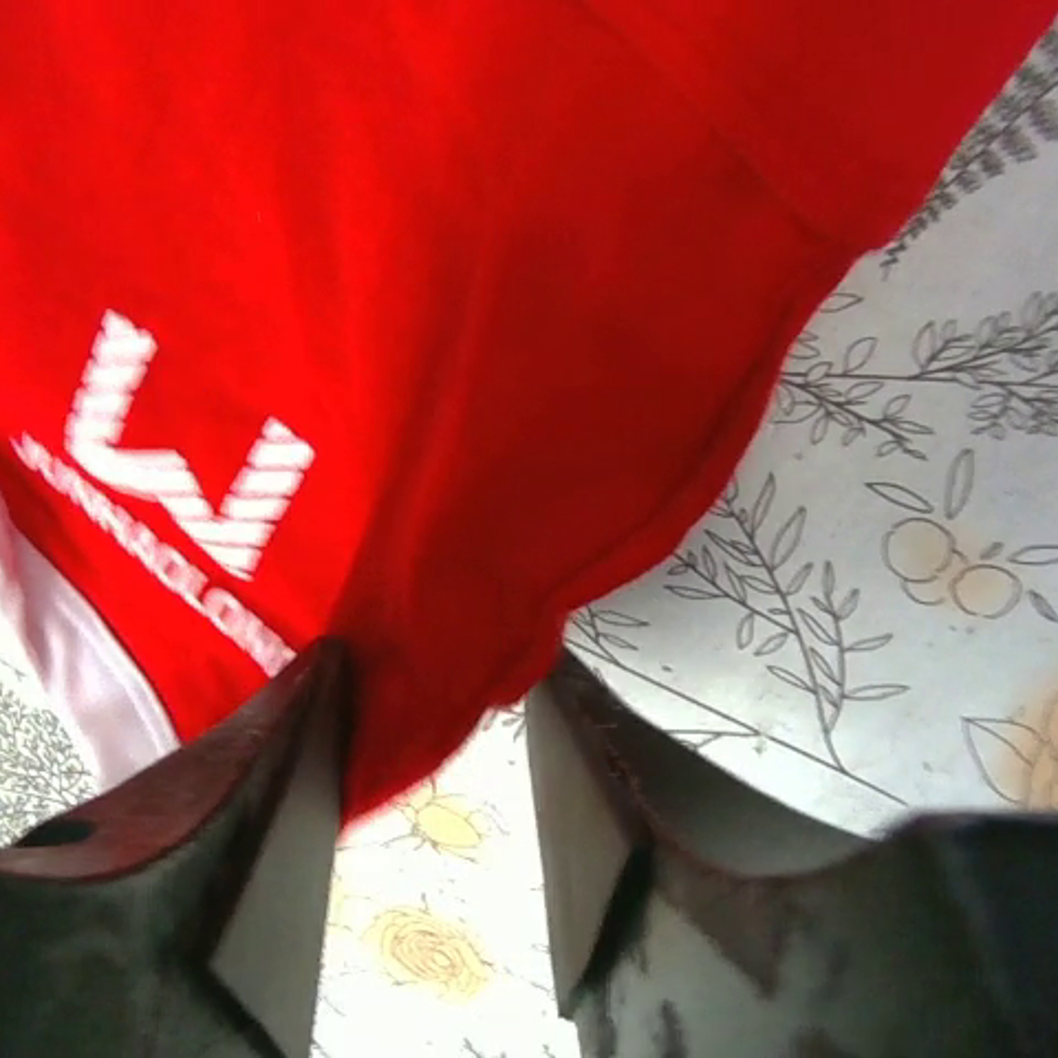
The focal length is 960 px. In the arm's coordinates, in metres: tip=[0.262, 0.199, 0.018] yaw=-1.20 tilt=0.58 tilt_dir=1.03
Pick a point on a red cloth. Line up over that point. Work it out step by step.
Red cloth: pixel (468, 230)
Spot straight below the gripper: (436, 657)
Offset right in the picture ≈ 0.004 m
Offset up in the picture ≈ 0.064 m
Picture right, in the arm's axes = (cos(yaw), sin(yaw)) = (cos(-1.20), sin(-1.20)) = (0.362, -0.932)
Picture up, in the arm's axes = (-sin(yaw), cos(yaw)) = (0.932, 0.362)
Move = offset right × picture right + offset up × picture up = 0.004 × (0.362, -0.932) + 0.064 × (0.932, 0.362) = (0.061, 0.019) m
Goal = tip + move = (0.262, 0.199) + (0.061, 0.019) = (0.323, 0.218) m
Length of the move = √(0.061² + 0.019²) = 0.064 m
Lined up before moving (within 0.02 m)? 0.064 ≥ 0.02, so no
